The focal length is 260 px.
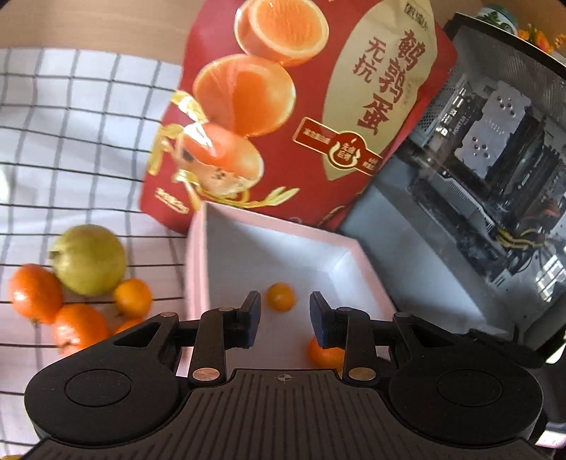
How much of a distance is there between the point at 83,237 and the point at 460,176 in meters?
0.410

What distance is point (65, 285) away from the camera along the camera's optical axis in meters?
0.140

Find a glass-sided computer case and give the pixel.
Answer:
[495,159]

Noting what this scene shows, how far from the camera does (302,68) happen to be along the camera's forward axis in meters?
0.192

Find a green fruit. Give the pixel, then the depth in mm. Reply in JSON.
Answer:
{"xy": [88, 259], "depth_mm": 149}

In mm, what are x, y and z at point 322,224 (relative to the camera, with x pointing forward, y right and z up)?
(322, 46, 11)

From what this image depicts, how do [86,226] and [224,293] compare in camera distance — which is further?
[224,293]

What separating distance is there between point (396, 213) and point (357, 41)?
0.725 feet

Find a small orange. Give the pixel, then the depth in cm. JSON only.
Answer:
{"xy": [281, 296], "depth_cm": 26.2}

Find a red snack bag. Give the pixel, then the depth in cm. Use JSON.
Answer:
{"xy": [318, 105], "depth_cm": 21.7}

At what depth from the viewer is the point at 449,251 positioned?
0.328 meters

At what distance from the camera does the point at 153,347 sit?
2.66 inches

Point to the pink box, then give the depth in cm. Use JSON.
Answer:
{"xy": [198, 268], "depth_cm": 18.2}

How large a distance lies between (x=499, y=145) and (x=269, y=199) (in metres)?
0.274

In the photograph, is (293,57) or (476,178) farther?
(476,178)

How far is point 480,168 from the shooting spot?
24.1cm

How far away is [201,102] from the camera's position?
0.205 m

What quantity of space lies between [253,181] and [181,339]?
0.184 meters

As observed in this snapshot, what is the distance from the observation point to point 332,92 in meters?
0.211

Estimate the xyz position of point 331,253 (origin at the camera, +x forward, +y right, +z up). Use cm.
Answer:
(33.1, 6.0, -2.5)

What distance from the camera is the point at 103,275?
0.159 m

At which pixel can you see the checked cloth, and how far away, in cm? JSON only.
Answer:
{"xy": [71, 141], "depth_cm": 19.7}
